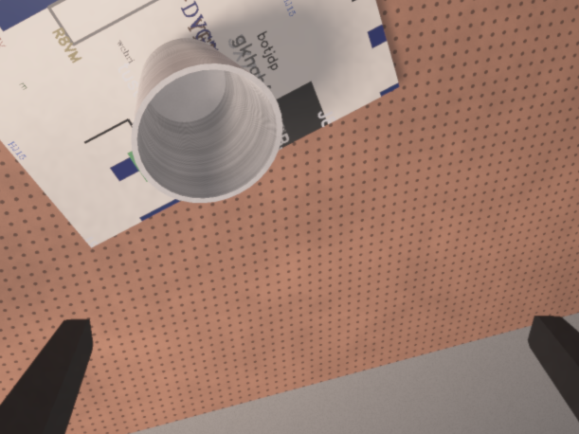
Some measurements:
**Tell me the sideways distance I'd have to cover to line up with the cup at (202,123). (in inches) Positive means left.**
+1.6

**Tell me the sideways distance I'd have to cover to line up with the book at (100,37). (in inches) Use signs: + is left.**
+3.8

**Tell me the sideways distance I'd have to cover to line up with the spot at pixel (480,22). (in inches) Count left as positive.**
-5.9

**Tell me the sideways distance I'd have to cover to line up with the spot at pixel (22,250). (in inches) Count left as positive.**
+6.8

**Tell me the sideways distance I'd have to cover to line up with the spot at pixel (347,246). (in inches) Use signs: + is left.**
-2.9

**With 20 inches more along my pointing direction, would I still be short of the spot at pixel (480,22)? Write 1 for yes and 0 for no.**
0

